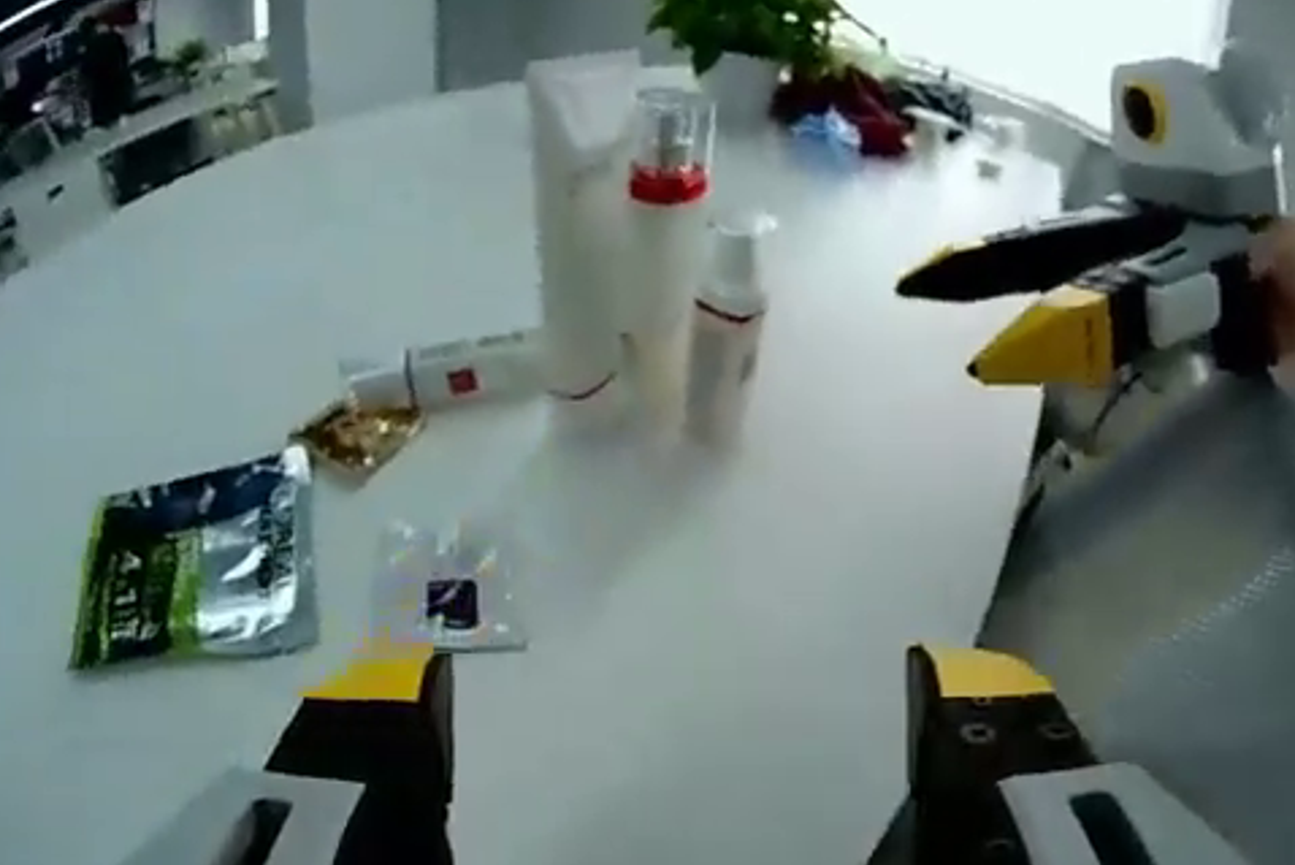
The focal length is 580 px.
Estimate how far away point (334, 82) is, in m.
1.958
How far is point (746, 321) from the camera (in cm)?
25.2
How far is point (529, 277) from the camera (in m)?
0.423
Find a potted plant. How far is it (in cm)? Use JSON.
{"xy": [754, 14], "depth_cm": 72.9}
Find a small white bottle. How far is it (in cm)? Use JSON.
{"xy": [730, 310], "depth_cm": 24.8}
